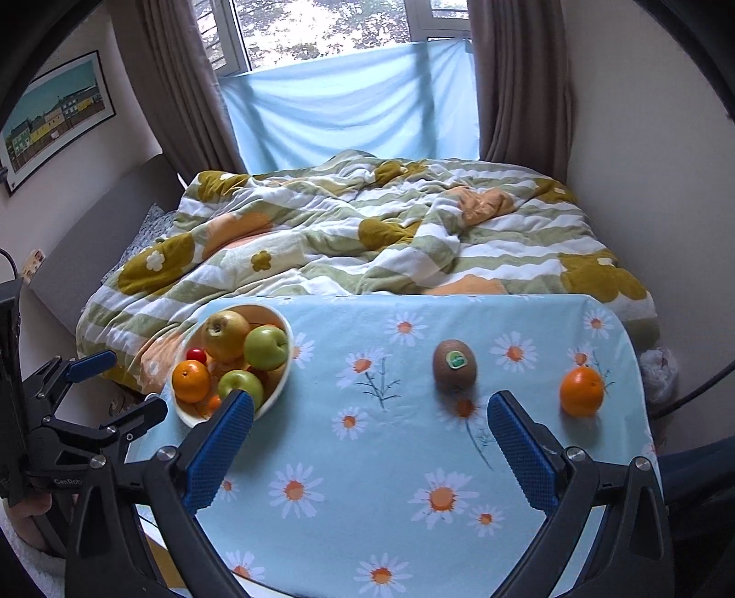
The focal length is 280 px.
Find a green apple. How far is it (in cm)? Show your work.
Location: (266, 343)
Endpoints: (261, 325), (271, 370)
Size in the image = √((271 - 261)² + (370 - 325)²) = 46 px
True size ≈ 5.2 cm
Distance = focal length · true size / size in the image = 280 · 5.2 / 46 = 31.7 cm
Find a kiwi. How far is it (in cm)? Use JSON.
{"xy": [455, 366], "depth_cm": 28.4}
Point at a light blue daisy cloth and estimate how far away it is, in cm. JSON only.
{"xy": [371, 482], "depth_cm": 25.3}
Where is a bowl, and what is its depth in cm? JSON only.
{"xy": [256, 314], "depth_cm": 39.3}
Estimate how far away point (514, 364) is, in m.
0.308
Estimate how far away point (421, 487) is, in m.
0.242
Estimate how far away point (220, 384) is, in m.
0.276
